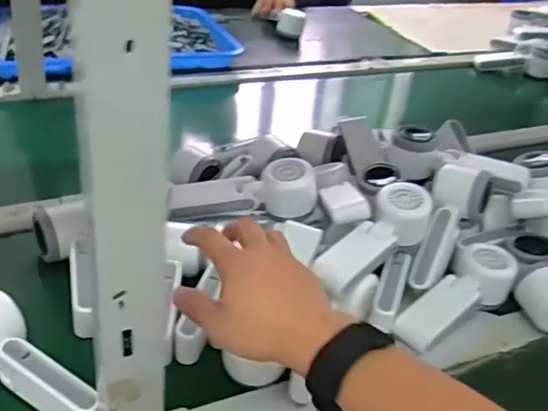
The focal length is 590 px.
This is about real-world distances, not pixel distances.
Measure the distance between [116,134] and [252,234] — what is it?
0.642 ft

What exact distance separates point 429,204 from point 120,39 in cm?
44.3

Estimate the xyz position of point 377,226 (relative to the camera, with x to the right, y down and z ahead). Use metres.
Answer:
(0.107, 0.022, 0.621)

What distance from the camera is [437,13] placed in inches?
63.01

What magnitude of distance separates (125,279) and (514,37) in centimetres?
131.7

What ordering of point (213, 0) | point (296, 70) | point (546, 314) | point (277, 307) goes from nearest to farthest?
1. point (277, 307)
2. point (546, 314)
3. point (296, 70)
4. point (213, 0)

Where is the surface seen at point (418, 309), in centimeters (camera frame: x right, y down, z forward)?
(14.5, 10.4, 60.3)

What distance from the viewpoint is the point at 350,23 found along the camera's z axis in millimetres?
1578

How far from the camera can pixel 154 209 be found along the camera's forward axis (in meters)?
0.32

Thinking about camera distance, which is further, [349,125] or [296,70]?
[296,70]

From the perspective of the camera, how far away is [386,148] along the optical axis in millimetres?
772

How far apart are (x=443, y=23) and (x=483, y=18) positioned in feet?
0.35

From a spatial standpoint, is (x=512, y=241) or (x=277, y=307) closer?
(x=277, y=307)

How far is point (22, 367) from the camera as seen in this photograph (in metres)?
0.47

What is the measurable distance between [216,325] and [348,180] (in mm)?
345

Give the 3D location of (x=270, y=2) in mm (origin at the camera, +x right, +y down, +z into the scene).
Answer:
(-9, -481, 1388)

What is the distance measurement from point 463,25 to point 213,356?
1.25 meters

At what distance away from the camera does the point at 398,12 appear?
64.77 inches

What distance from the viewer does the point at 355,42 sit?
155.5 cm

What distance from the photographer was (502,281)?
0.64m

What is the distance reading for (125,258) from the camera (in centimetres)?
33.2

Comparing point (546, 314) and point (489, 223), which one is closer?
point (546, 314)

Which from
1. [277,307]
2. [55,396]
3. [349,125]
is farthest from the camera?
[349,125]
